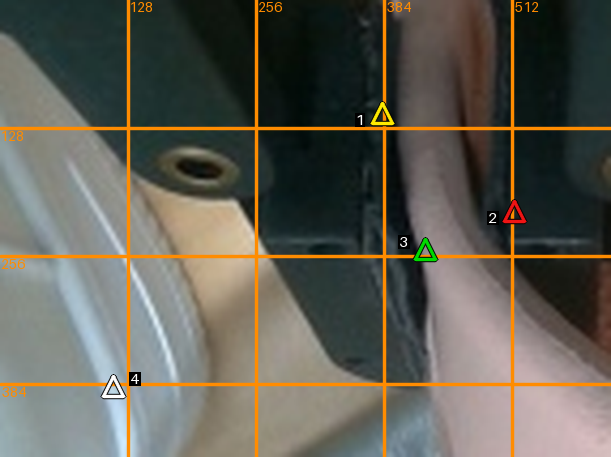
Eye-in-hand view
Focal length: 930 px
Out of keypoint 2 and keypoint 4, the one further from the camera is keypoint 4.
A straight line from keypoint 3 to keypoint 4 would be 0.110 m long.
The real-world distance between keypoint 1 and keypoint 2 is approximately 0.015 m.
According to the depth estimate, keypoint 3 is 0.086 m from the camera.
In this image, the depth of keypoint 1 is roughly 0.085 m.
